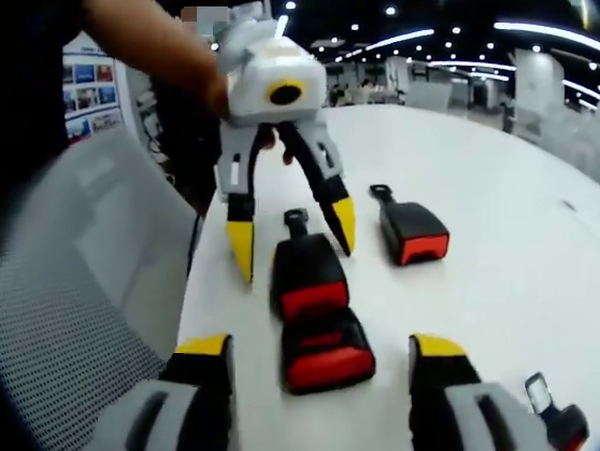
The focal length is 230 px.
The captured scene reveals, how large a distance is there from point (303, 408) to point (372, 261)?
13.8cm

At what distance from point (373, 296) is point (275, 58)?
0.622 ft

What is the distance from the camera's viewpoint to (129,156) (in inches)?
8.91

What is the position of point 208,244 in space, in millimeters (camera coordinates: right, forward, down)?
(-112, 261, 23)

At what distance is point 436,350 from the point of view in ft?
0.34

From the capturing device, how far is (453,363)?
88 millimetres

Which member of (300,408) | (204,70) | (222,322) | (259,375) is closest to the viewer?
(300,408)

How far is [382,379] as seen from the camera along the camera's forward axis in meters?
0.11

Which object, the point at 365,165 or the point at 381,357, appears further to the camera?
the point at 365,165

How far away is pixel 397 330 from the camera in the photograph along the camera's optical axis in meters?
0.13

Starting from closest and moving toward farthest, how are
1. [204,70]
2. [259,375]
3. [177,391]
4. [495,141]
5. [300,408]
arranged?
[177,391]
[300,408]
[259,375]
[204,70]
[495,141]

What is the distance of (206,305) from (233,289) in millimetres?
30

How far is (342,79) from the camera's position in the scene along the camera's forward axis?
17.233 ft

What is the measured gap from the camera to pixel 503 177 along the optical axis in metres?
0.31

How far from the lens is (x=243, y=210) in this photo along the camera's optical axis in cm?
18.1

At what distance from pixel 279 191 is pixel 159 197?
183mm

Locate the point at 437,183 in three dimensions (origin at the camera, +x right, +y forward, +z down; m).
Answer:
(0.214, 0.307, -0.069)

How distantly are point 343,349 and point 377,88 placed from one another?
600.3 cm

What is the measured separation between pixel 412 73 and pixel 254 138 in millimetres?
6504

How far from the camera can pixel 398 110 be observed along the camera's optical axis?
1192mm

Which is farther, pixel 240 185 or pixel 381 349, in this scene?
pixel 240 185

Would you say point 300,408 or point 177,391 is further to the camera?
point 300,408

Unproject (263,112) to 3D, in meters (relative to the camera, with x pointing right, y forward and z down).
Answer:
(-0.029, 0.158, -0.087)
